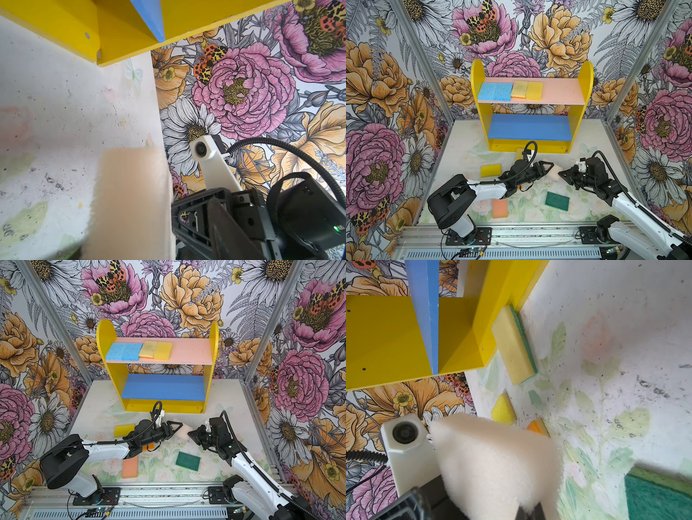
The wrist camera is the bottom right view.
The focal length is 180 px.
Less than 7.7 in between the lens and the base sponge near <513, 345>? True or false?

false

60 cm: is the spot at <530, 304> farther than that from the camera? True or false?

false

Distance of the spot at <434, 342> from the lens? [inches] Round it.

around 13 in

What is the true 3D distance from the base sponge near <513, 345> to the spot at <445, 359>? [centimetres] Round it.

around 25 cm

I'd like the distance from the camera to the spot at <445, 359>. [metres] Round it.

around 0.48 m

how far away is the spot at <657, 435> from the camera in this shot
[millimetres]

around 159 mm

